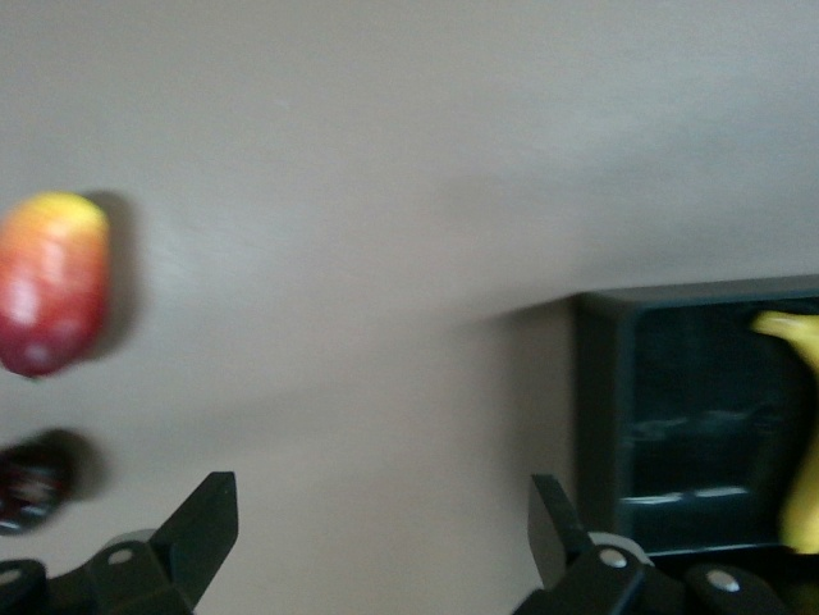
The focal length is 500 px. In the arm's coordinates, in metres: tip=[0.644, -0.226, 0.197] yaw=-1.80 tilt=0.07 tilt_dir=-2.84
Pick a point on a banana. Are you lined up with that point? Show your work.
Banana: at (797, 329)
Where the gripper would land: (389, 357)
Error right in the image ~ 0.290 m
Error up in the image ~ 0.017 m
Image right, in the arm's axes = (cos(yaw), sin(yaw)) = (cos(-1.80), sin(-1.80)) = (-0.227, -0.974)
Image up, in the arm's axes = (-sin(yaw), cos(yaw)) = (0.974, -0.227)
Move = error right * image right + error up * image up = 0.290 * (-0.227, -0.974) + 0.017 * (0.974, -0.227) = (-0.049, -0.286) m
Target = tip + move = (0.644, -0.226) + (-0.049, -0.286) = (0.595, -0.512) m
Length of the move = sqrt((-0.049)**2 + (-0.286)**2) = 0.290 m
Lined up (within 0.02 m)? 0.290 >= 0.02, so no
